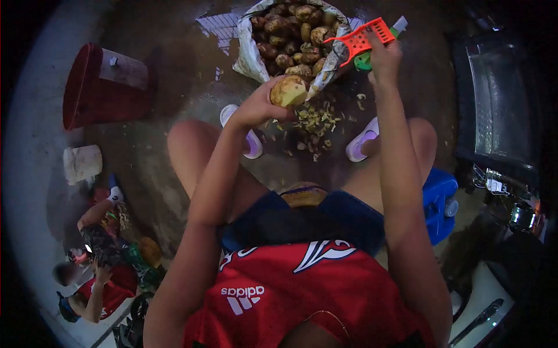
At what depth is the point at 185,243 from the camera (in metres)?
0.257

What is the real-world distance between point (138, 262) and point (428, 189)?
1.473m

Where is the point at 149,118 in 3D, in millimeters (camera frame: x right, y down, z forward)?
(-785, -334, 853)

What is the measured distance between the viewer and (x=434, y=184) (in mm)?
422

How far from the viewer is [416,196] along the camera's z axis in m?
0.226

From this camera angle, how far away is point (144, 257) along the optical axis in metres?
0.790

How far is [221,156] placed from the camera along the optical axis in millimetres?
292

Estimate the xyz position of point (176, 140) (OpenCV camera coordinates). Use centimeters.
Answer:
(-21.1, -6.8, 32.7)

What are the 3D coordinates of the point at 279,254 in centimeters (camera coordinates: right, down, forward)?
(0.2, 11.6, 23.8)

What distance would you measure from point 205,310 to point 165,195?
1031mm

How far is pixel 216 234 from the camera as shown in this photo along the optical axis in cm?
29.4

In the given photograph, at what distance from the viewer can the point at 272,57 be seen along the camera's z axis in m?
0.524

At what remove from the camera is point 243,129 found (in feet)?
0.978

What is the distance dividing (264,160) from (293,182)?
0.168m

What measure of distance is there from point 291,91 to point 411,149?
0.725 feet

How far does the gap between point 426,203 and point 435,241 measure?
0.601 feet

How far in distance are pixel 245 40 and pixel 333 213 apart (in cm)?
56.7

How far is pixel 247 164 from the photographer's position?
2.690 ft
